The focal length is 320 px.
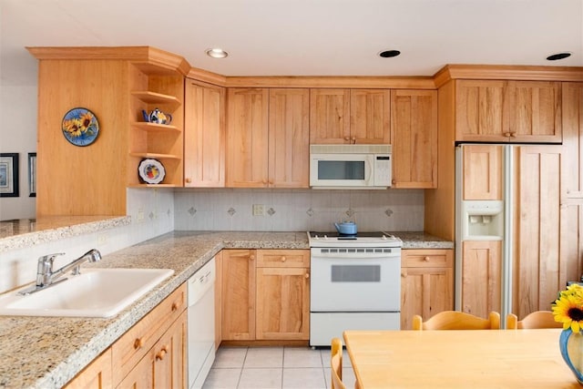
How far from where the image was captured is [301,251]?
8.63ft

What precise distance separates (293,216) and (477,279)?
1.68 metres

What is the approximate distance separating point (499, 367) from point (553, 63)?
2522 mm

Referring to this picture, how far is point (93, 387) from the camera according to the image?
956mm

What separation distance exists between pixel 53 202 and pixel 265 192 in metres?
1.73

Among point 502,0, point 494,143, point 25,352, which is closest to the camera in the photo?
point 25,352

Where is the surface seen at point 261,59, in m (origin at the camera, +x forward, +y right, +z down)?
(2.46, -0.23, -1.04)

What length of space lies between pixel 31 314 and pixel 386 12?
215 centimetres

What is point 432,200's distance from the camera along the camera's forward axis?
3.02 metres

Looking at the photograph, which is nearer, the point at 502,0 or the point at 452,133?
the point at 502,0

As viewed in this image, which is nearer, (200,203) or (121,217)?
(121,217)

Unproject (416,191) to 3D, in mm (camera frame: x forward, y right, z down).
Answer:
(3225, 1268, -28)

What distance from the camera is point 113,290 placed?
5.51 feet

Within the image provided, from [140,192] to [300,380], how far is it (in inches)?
72.4

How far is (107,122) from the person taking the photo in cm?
227

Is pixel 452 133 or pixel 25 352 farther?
pixel 452 133

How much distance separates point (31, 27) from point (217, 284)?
6.84ft

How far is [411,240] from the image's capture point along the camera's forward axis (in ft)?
8.91

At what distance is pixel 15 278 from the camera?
4.71 feet

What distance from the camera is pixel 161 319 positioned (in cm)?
146

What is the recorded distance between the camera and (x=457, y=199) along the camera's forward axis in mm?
2562

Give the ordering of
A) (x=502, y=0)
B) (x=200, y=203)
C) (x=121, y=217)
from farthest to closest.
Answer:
(x=200, y=203), (x=121, y=217), (x=502, y=0)

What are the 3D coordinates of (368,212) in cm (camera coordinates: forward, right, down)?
(324, 78, 19)
